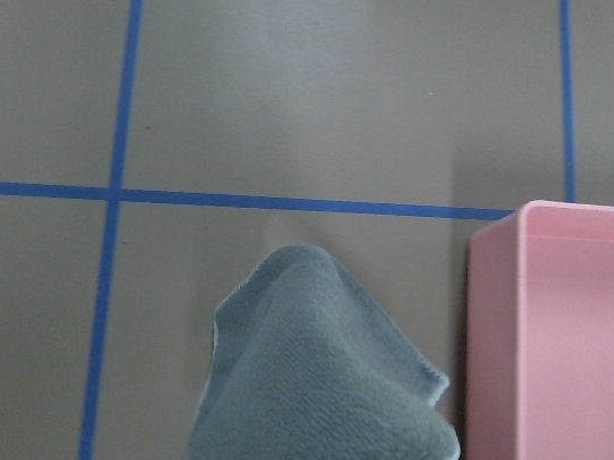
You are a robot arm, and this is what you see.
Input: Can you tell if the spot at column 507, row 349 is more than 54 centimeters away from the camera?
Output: No.
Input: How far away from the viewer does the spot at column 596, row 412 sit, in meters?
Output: I'd say 0.46 meters.
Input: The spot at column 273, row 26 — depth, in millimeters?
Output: About 464 millimeters from the camera.
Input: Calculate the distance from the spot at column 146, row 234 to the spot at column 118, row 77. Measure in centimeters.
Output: My estimate is 13 centimeters.
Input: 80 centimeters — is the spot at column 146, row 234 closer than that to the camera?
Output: Yes.
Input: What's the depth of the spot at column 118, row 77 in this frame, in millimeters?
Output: Somewhere near 441 millimeters.
